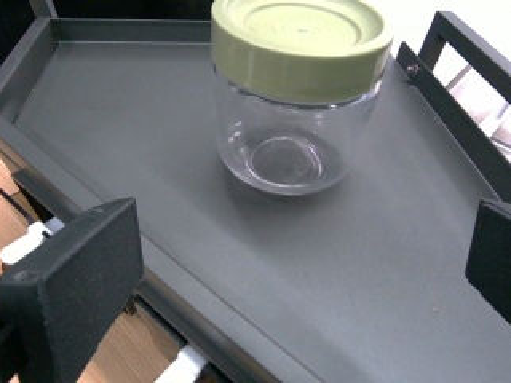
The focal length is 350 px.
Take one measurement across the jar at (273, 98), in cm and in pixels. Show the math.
Physical size ≈ 7.2 cm
Opposite edges: (214, 98), (376, 98)
Size in pixels = 376 - 214 = 162 px
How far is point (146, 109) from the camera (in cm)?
23.3
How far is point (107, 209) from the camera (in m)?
0.082
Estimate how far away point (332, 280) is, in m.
0.161
